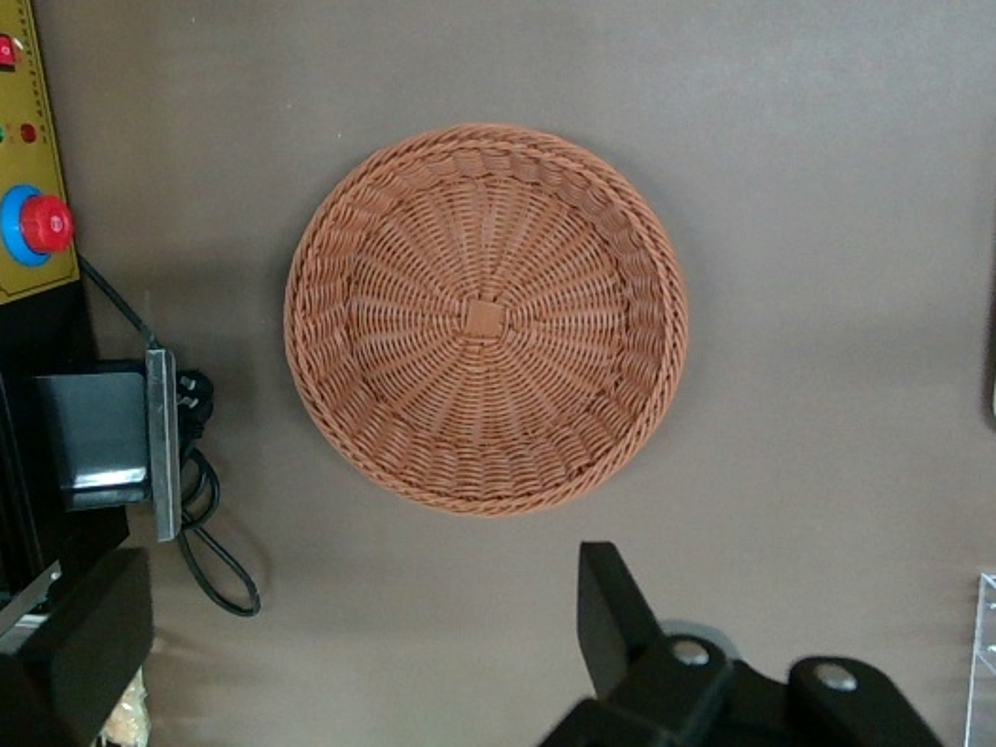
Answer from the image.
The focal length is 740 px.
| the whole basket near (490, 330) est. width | 29 cm |
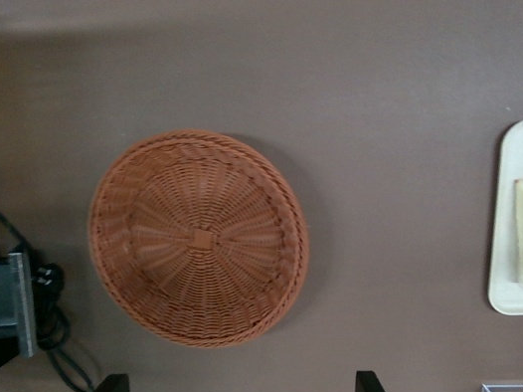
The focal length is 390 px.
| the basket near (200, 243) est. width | 29 cm |
